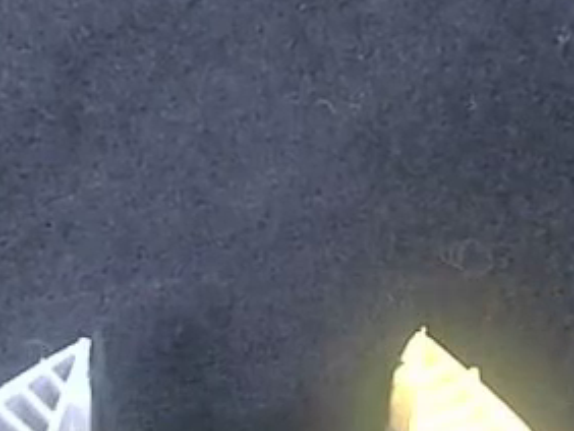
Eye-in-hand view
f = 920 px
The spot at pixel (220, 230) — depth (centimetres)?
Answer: 15.1 cm
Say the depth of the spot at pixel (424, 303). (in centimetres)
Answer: 16.1 cm
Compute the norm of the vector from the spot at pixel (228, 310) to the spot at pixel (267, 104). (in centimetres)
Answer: 3.4 cm
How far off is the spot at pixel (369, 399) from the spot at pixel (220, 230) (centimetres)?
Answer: 4.0 cm
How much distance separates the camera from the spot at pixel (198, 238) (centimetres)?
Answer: 15.0 cm
